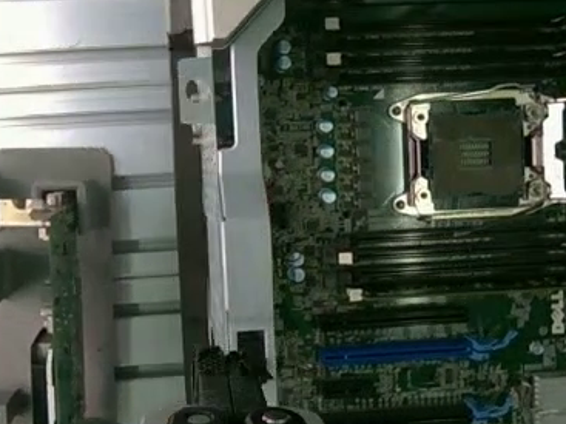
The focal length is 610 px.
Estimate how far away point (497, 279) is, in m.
0.365
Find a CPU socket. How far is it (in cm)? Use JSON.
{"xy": [474, 141], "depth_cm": 36.3}
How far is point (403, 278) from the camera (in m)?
0.363
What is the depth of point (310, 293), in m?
0.364
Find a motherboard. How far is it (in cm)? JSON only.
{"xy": [478, 174], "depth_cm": 36.3}
